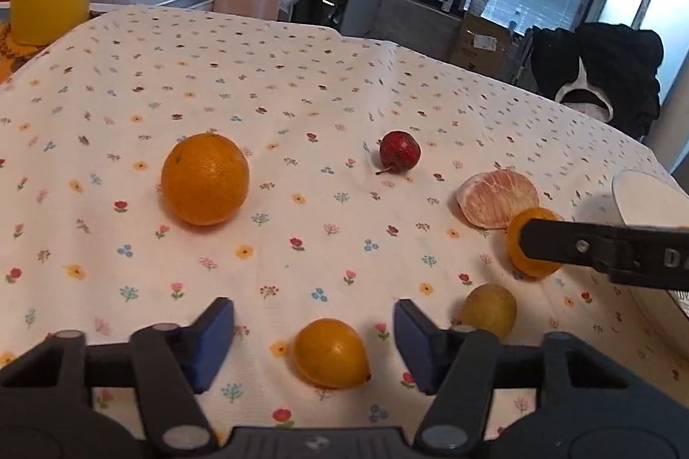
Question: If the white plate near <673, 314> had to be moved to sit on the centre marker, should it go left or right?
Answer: Left.

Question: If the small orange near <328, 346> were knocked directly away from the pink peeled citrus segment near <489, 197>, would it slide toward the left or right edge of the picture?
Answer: Left.

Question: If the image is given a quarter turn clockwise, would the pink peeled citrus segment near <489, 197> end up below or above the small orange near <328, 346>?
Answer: Below.

